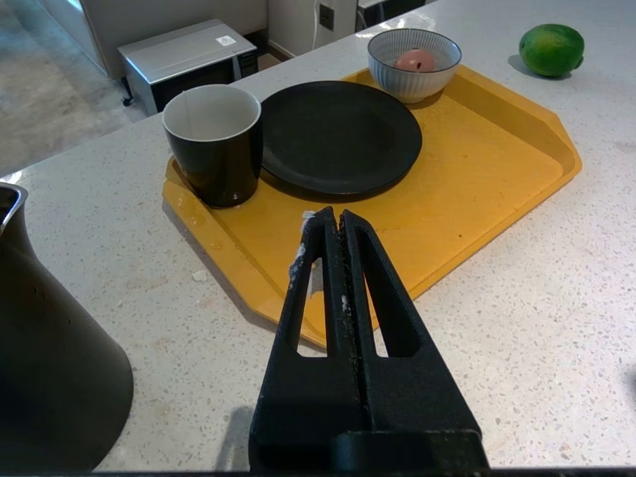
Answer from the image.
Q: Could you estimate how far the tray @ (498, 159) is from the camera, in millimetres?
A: ~501 mm
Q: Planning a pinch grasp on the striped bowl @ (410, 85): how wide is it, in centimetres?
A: ~11.5 cm
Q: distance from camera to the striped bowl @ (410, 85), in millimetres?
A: ~526 mm
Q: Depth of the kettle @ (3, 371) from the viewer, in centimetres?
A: ~21.0 cm
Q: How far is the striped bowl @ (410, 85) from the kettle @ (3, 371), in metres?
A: ~0.497 m
